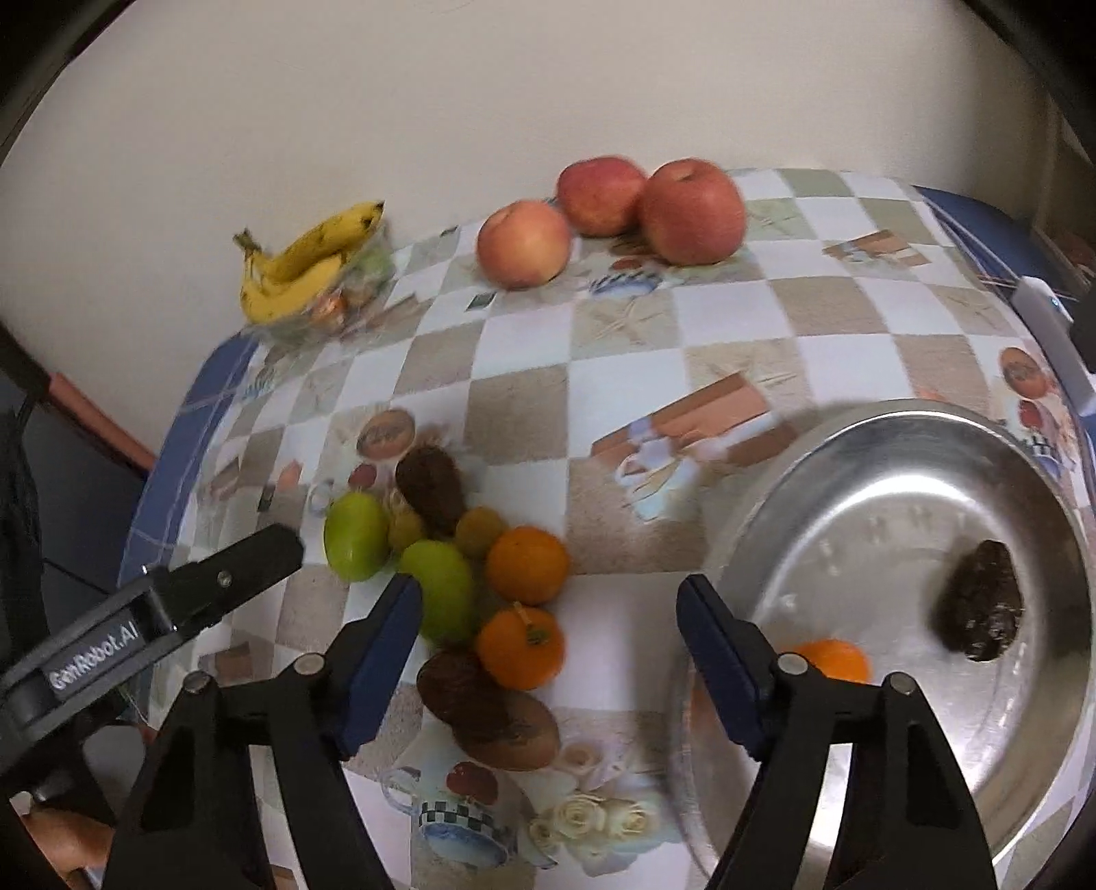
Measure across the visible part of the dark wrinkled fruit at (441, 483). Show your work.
Physical span ≈ 3.2 cm
Edges: (412, 509), (458, 470)
Apparent span = √((458 - 412)² + (509 - 470)²) = 60 px
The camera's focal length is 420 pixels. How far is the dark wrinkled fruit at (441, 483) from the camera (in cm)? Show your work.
Distance from the camera = focal length · physical span / apparent span = 420 · 3.2 / 60 = 22.4 cm
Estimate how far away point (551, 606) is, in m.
0.186
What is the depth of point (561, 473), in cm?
21.5
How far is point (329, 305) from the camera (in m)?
0.349
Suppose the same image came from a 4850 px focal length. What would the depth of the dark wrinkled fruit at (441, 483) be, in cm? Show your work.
Distance from the camera = focal length · physical span / apparent span = 4850 · 3.2 / 60 = 258.7 cm
